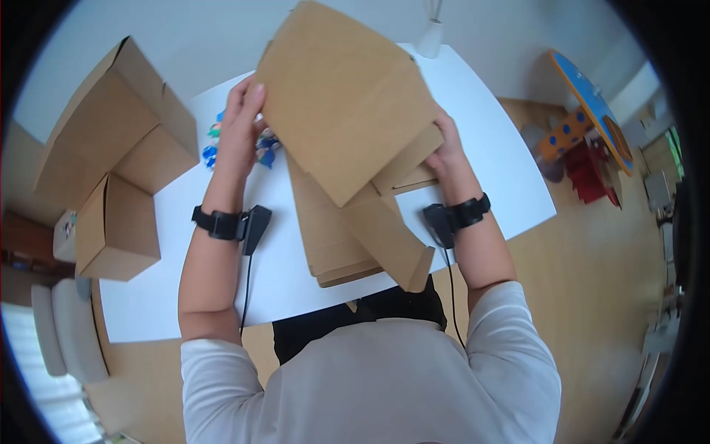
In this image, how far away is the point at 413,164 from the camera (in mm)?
295

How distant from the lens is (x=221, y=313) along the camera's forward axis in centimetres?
29.8

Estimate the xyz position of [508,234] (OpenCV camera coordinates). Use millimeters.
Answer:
(330, 1, 367)

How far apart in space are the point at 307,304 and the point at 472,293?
0.920 feet

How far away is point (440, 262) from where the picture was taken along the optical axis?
349 millimetres

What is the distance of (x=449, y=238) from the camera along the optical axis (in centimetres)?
32.2

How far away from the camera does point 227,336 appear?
0.287 metres

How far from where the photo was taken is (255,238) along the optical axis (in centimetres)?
30.4

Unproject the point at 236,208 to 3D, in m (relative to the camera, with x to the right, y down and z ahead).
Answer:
(-0.139, -0.032, 0.275)

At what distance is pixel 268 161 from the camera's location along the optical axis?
0.380 m

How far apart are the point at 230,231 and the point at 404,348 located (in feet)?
0.856

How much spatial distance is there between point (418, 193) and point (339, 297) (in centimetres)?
21.6

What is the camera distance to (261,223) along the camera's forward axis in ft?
0.986

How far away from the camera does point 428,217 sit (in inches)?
12.83

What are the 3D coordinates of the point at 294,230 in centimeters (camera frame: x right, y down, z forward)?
(-8.0, -0.6, 37.0)

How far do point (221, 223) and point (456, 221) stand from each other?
1.076 feet
